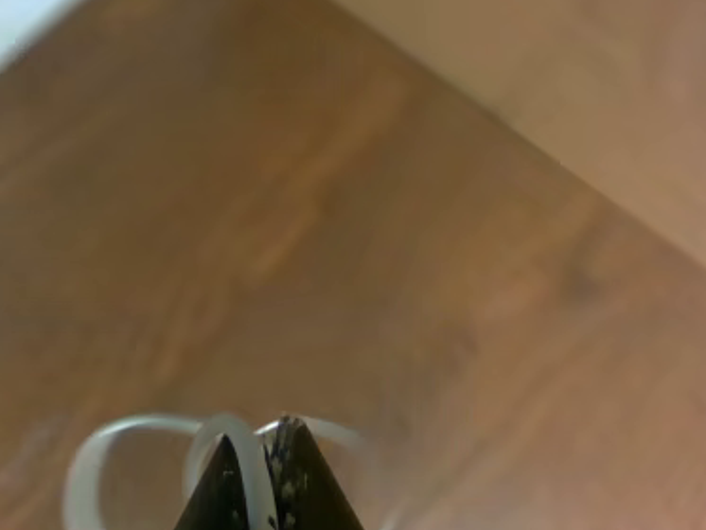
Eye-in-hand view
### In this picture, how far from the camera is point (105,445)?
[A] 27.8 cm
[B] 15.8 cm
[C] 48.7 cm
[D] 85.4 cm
C

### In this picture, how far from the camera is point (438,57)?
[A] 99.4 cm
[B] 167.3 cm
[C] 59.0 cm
C

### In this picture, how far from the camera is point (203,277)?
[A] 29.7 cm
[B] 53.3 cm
B

